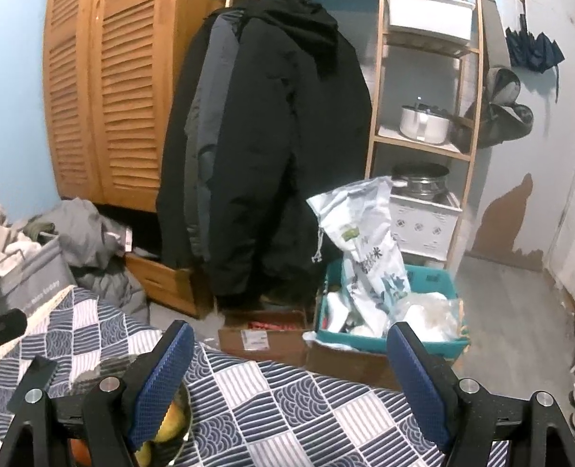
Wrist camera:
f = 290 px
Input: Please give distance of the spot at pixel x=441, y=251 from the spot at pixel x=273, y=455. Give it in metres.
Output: 0.693m.
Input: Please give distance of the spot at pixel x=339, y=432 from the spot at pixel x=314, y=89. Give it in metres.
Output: 0.687m.
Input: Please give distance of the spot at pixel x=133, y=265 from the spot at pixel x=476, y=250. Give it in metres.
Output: 1.820m.
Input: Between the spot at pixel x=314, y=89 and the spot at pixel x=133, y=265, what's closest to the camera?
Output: The spot at pixel x=314, y=89.
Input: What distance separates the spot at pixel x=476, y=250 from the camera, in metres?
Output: 1.519m.
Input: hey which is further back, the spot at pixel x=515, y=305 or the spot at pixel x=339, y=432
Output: The spot at pixel x=515, y=305.
